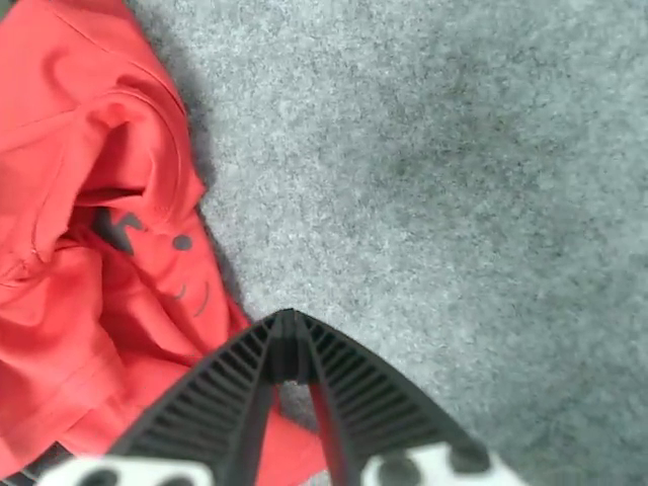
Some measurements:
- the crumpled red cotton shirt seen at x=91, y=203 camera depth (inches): 8.0
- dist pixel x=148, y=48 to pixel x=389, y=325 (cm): 17.3
